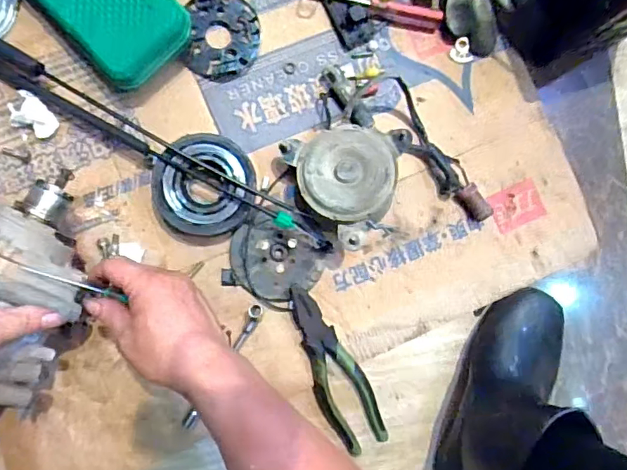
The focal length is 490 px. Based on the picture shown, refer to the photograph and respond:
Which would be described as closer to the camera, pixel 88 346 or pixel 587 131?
pixel 88 346

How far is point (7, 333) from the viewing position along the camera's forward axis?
0.37 metres

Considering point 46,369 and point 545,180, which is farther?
point 545,180

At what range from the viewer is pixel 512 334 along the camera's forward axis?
54.8cm

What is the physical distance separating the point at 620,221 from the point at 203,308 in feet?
1.70

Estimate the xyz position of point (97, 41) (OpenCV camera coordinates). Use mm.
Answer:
(-211, -189, 481)

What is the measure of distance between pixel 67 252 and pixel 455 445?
1.425 feet

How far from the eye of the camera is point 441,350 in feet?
1.87

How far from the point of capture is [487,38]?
0.57 metres

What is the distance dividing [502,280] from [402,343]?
0.446ft

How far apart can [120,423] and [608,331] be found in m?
0.57

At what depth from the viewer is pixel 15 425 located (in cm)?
50.5

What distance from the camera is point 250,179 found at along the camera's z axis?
1.672 feet

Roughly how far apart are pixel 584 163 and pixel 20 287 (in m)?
0.62

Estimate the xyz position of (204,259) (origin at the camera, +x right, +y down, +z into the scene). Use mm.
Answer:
(-118, 27, 535)

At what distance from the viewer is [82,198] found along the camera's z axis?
0.52m

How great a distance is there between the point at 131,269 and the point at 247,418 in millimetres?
146

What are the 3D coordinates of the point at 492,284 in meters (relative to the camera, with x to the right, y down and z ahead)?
(0.205, 0.057, 0.563)

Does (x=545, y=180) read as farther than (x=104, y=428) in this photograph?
Yes

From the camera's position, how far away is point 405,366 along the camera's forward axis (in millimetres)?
572

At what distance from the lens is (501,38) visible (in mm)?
575
